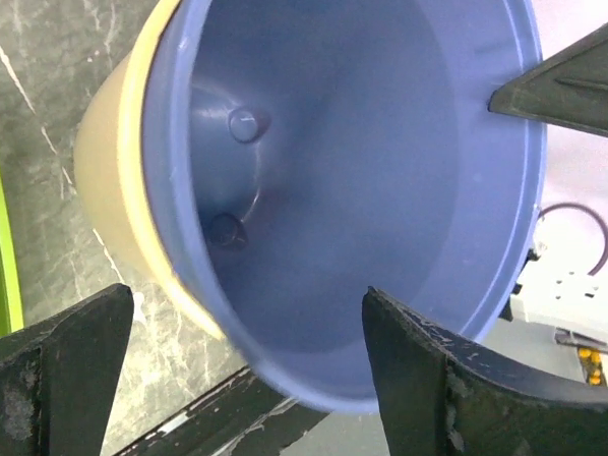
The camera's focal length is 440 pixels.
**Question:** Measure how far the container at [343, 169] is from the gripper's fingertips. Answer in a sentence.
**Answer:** Measured from the fingertips, the container at [343, 169] is 0.211 meters away.

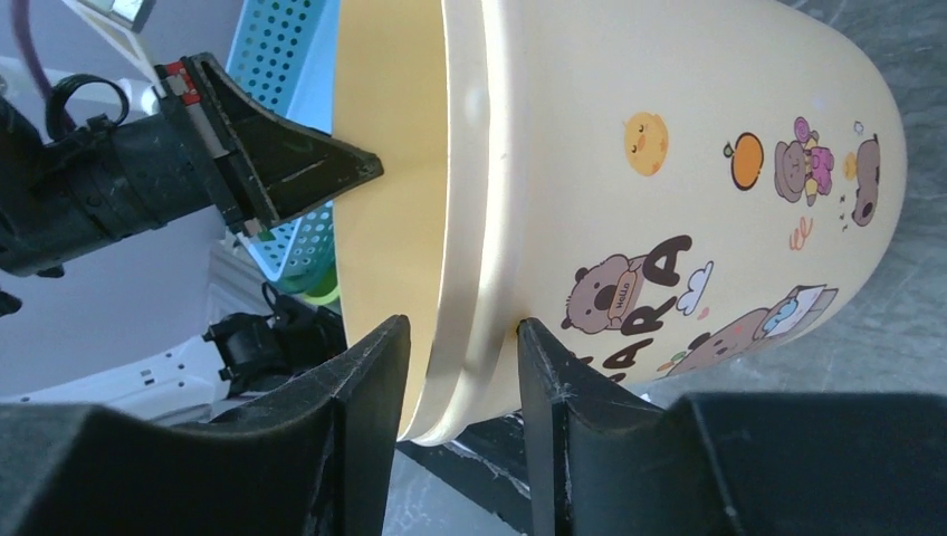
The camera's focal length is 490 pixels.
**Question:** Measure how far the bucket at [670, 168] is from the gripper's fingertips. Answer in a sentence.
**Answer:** Measured from the fingertips, the bucket at [670, 168] is 0.082 meters away.

